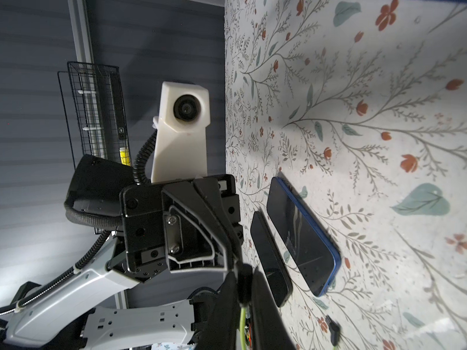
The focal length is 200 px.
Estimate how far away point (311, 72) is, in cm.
21.7
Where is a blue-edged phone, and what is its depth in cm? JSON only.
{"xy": [314, 253], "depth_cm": 22.1}
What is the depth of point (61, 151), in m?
0.546
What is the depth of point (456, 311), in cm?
11.3
